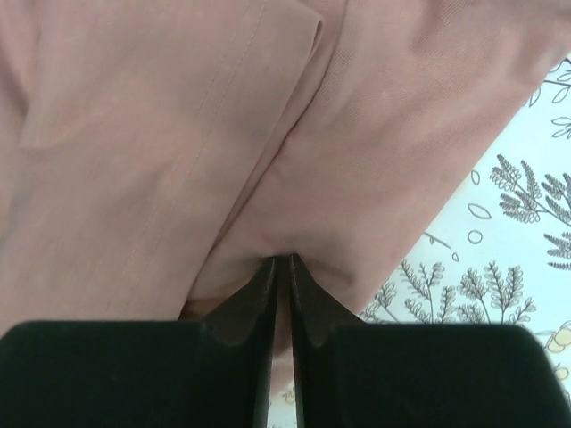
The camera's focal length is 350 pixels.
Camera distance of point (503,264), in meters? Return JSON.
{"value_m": 0.153}
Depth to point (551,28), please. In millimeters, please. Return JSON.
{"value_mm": 123}
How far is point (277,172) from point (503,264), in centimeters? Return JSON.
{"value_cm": 10.8}
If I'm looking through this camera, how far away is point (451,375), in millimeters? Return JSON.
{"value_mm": 31}
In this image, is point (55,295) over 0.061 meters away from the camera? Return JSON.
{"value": true}
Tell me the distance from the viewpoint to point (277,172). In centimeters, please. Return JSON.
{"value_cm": 13.3}
